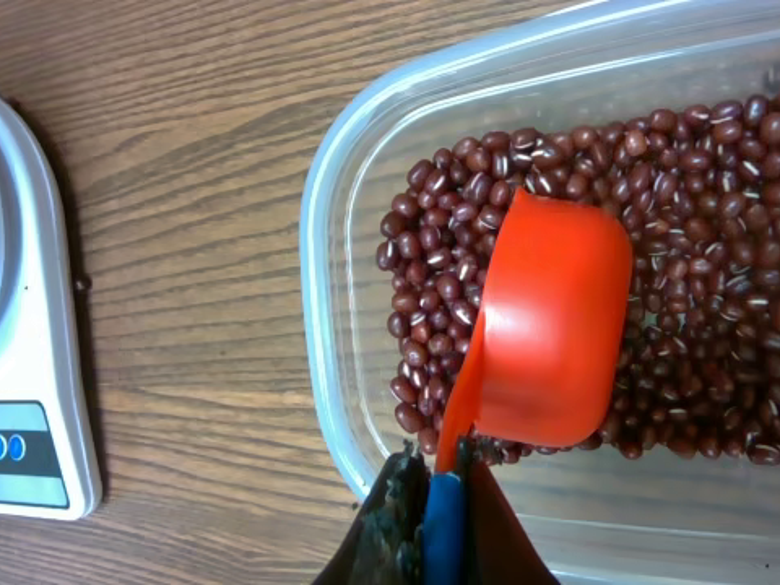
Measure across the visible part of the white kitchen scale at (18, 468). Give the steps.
Real size ~ 19.6 cm
Opposite edges: (19, 119), (19, 514)
Size in the image = 514 - 119 = 395 px
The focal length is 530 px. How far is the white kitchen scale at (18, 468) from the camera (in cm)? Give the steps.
Distance = focal length * real size / size in the image = 530 * 19.6 / 395 = 26.3 cm
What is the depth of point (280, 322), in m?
0.222
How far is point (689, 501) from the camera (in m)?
0.170
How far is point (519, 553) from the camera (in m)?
0.060
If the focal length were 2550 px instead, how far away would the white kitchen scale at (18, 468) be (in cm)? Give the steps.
Distance = focal length * real size / size in the image = 2550 * 19.6 / 395 = 126.5 cm
